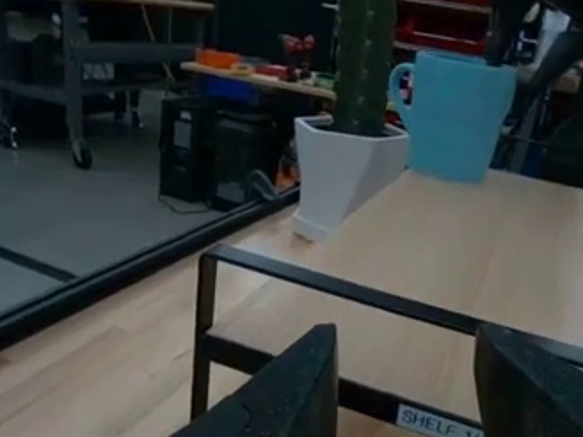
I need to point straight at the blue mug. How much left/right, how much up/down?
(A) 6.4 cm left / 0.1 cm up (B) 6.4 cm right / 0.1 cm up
B
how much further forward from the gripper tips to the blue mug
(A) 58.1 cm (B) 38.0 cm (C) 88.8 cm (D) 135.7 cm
B
